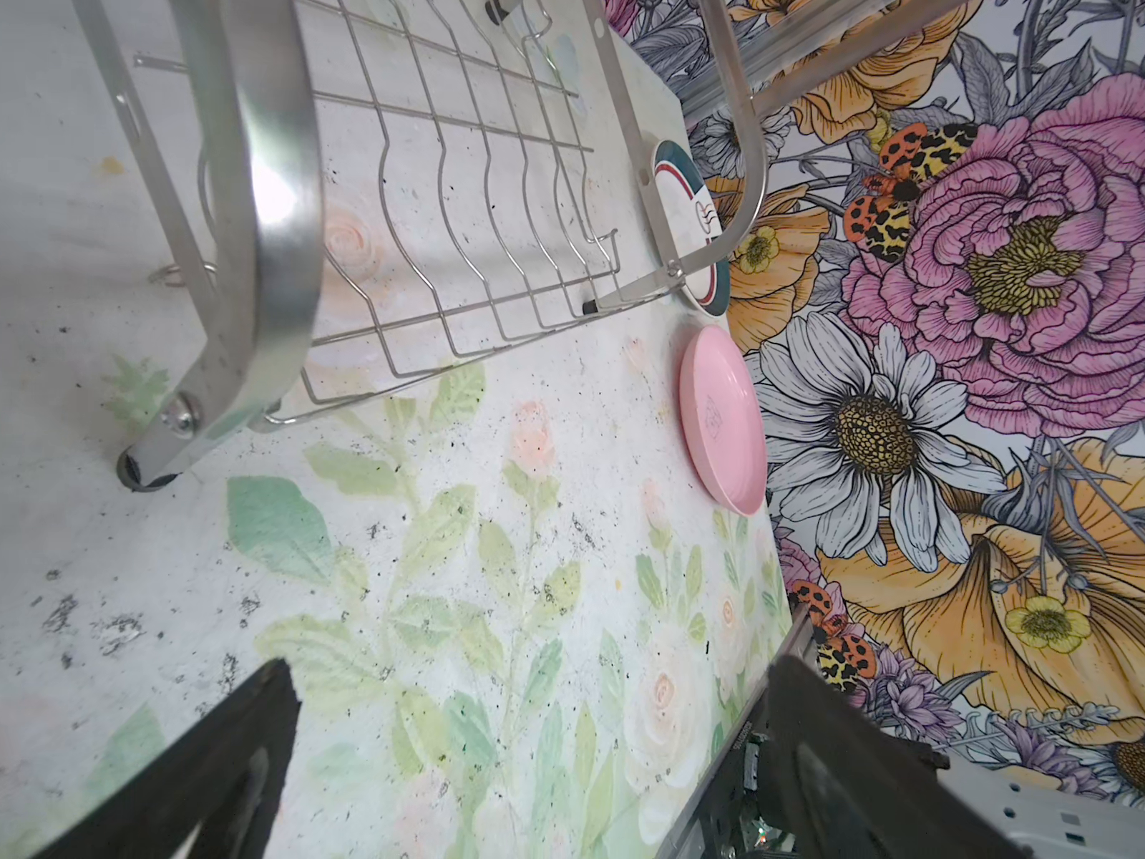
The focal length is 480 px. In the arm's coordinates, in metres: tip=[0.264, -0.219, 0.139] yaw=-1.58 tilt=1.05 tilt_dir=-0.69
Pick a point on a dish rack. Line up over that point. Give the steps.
Dish rack: pixel (449, 281)
Spot straight below the gripper: (274, 627)
Gap right in the picture ≈ 0.074 m
Gap up in the picture ≈ 0.171 m
Picture right, in the arm's axes = (cos(yaw), sin(yaw)) = (cos(-1.58), sin(-1.58)) = (-0.009, -1.000)
Picture up, in the arm's axes = (-sin(yaw), cos(yaw)) = (1.000, -0.009)
Move = gap right × picture right + gap up × picture up = 0.074 × (-0.009, -1.000) + 0.171 × (1.000, -0.009) = (0.170, -0.076) m
Target = tip + move = (0.264, -0.219) + (0.170, -0.076) = (0.434, -0.295) m
Length of the move = √(0.170² + (-0.076)²) = 0.186 m
Lined up to begin with (within 0.02 m)? 0.186 ≥ 0.02, so no
